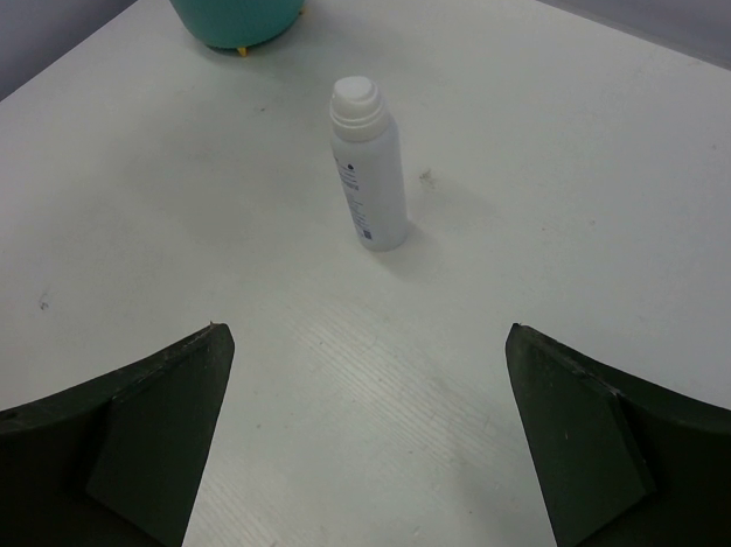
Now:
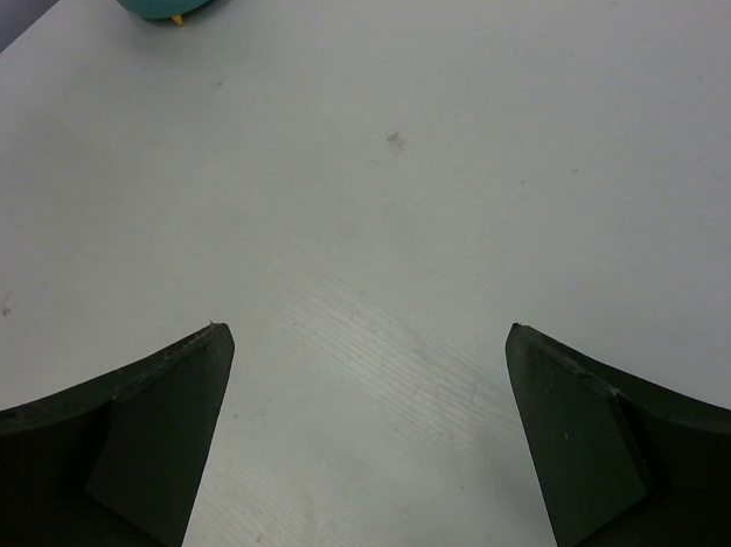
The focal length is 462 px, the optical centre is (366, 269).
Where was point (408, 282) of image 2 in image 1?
[430, 313]
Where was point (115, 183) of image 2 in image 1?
[157, 193]
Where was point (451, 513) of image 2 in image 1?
[458, 536]
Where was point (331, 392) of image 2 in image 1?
[351, 411]
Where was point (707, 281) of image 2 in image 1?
[710, 337]
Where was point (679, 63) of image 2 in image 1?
[694, 132]
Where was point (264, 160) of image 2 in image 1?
[301, 185]
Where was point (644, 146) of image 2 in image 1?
[658, 206]
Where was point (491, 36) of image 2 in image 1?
[522, 90]
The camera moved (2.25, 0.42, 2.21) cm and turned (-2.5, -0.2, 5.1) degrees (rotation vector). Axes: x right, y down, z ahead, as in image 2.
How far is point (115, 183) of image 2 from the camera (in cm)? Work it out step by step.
Same point in image 1: (157, 193)
Lens distortion: small
Corrected for the turn = (157, 193) rotated by (2.5, 0.2, -5.1) degrees = (151, 191)
Shift in x = 151 - 115 = 36 px
Pixels from centre = 151 - 366 = -215 px
Depth = (focal length · move right - pixels from centre · move ahead) / shift = (462 · 2.25 - (-215) · 2.21) / 36 = (1039.5 - (-475.15)) / 36 = 1514.65 / 36 = 42.1 cm
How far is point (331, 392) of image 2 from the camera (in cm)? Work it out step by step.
Same point in image 1: (351, 411)
Lens distortion: small
Corrected for the turn = (351, 411) rotated by (2.5, 0.2, -5.1) degrees = (364, 390)
Shift in x = 364 - 331 = 33 px
Pixels from centre = 364 - 366 = -2 px
Depth = (focal length · move right - pixels from centre · move ahead) / shift = (462 · 2.25 - (-2) · 2.21) / 33 = (1039.5 - (-4.42)) / 33 = 1043.92 / 33 = 31.6 cm
